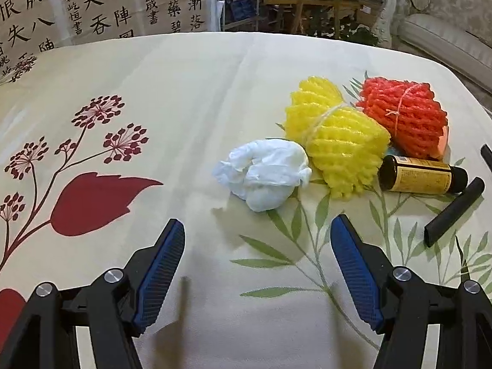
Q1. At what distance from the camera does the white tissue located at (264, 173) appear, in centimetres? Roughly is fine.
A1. approx. 13 cm

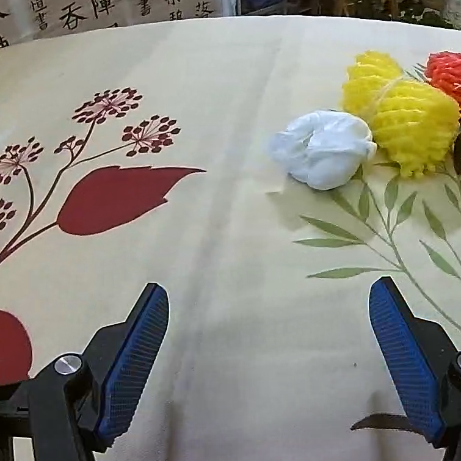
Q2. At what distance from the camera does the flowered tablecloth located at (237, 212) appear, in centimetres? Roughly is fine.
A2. approx. 19 cm

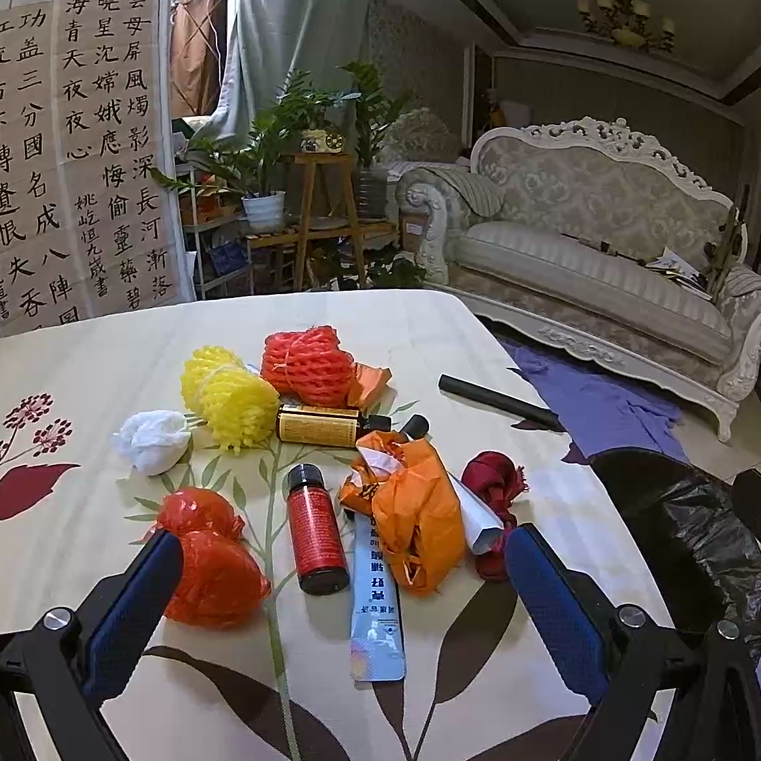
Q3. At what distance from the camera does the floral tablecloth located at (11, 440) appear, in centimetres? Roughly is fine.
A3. approx. 26 cm

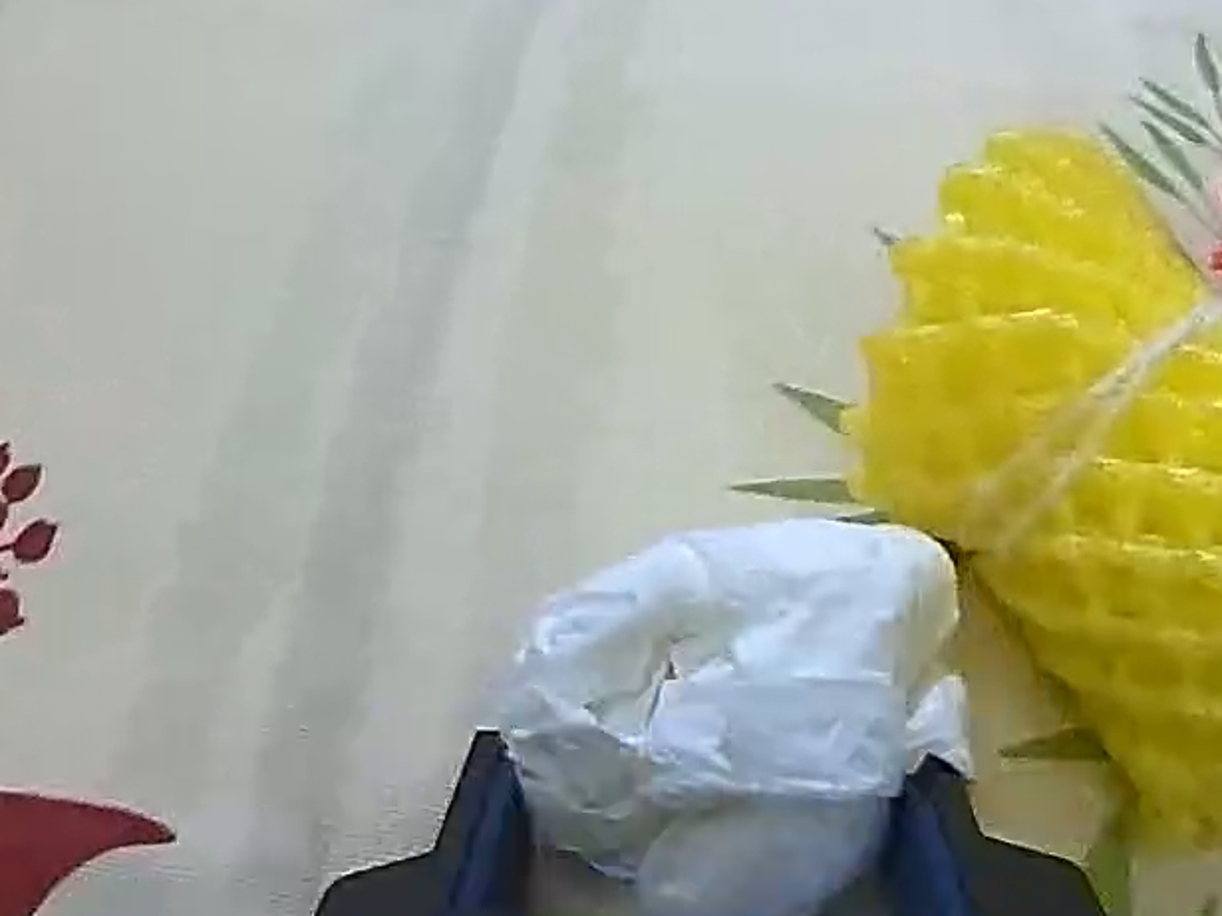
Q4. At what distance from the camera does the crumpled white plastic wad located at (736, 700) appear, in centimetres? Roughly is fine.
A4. approx. 10 cm

